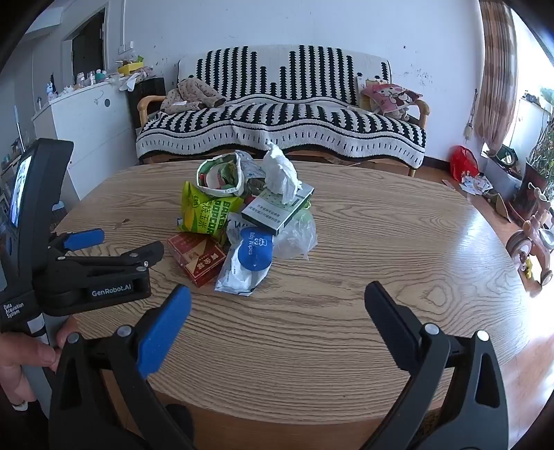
**Question:** Of the baby wipes pack seen at (246, 262) and the round wooden table seen at (381, 249), is the latter farther from the camera? Yes or no?
**Answer:** yes

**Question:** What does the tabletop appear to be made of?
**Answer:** Wood, or a wood-look surface

**Question:** Seen from the camera, which is farther off, the sofa seen at (280, 117) or the spot seen at (219, 174)? Answer in a sentence.
**Answer:** From the camera's viewpoint, the farther of the sofa seen at (280, 117) and the spot seen at (219, 174) is the sofa.

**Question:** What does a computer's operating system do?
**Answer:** It manages the computer's hardware and lets other programs run on it.

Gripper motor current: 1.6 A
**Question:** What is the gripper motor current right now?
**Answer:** The gripper motor current is 1.6 A.

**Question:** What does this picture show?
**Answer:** It shows a small pile of packaging and crumpled wrappers on a wooden table in a living room, with black gripper parts in the foreground.

**Question:** Give me the range from the camera to the red cigarette box seen at (197, 256). Answer in a sentence.
**Answer:** The z-distance from the camera to the red cigarette box seen at (197, 256) is 10.5 in.

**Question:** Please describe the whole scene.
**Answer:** A rounded wooden table stands in a bright room with a pile of small boxes, wrappers and crumpled plastic on it. Behind it is a sofa draped in a black-and-white patterned cover, with a white cabinet to the left and a curtain to the right. Black gripper fingers with blue pads reach in from the bottom, and a hand is partly visible at the left edge.

